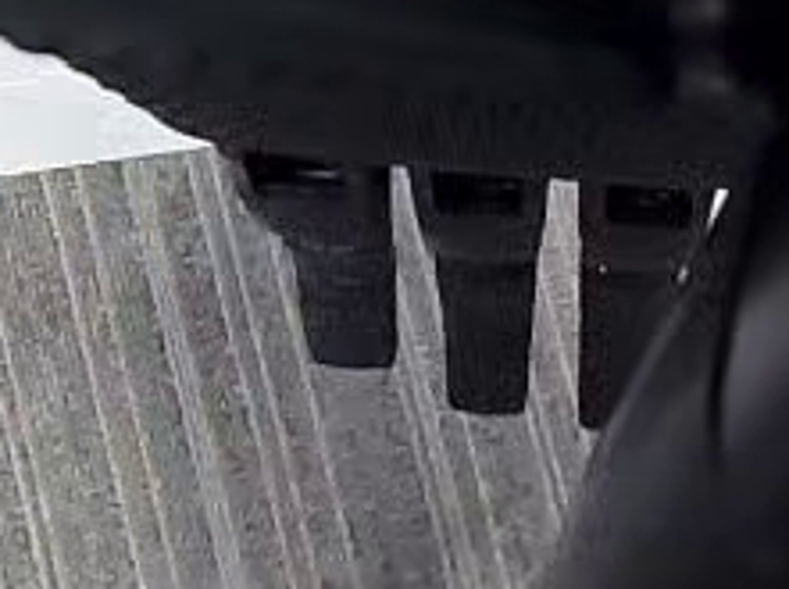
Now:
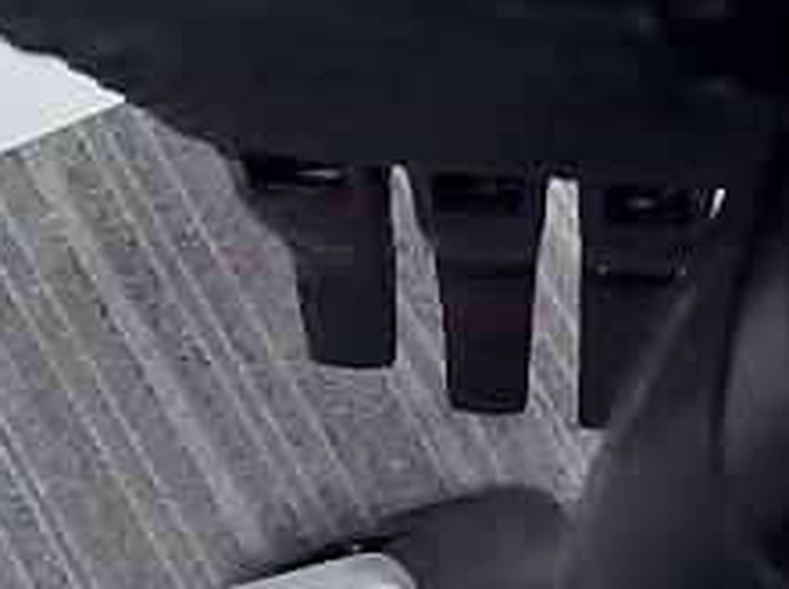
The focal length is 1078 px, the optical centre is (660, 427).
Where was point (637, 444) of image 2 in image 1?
on the gripper
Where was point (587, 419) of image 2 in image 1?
on the gripper
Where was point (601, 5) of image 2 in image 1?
on the gripper
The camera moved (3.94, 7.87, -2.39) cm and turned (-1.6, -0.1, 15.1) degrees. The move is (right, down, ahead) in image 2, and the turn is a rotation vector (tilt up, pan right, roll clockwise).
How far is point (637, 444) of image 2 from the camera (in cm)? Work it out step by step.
Match in image 1: it moves with the camera, so can't triangulate
Estimated depth ≈ 6.6 cm
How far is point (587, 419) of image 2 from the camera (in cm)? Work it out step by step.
Match in image 1: it moves with the camera, so can't triangulate
Estimated depth ≈ 14.2 cm
